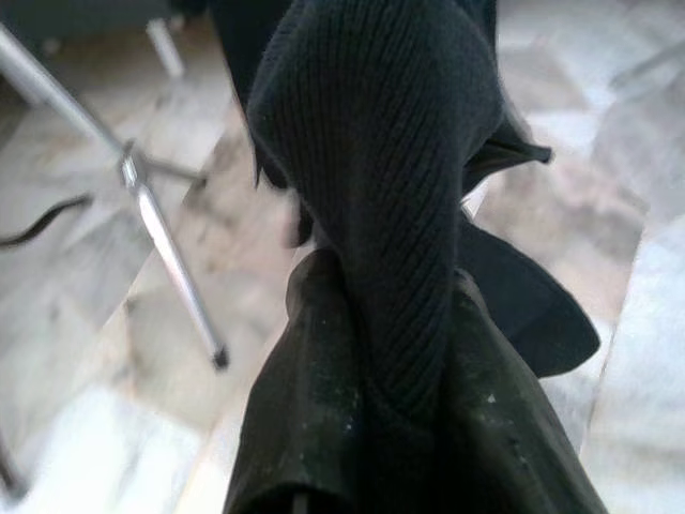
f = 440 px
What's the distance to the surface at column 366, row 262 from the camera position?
about 2.4 in

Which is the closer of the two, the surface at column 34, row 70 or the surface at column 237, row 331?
the surface at column 34, row 70

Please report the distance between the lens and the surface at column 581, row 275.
about 32.0 in

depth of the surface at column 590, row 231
about 33.8 in

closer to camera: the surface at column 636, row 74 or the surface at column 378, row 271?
the surface at column 378, row 271

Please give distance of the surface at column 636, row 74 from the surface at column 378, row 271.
about 48.1 in

